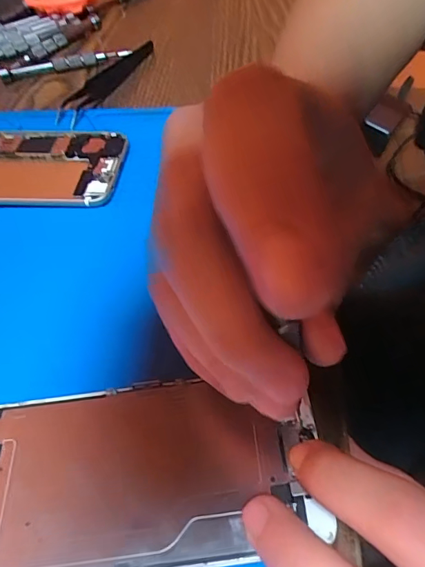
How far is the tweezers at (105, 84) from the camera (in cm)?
33.0
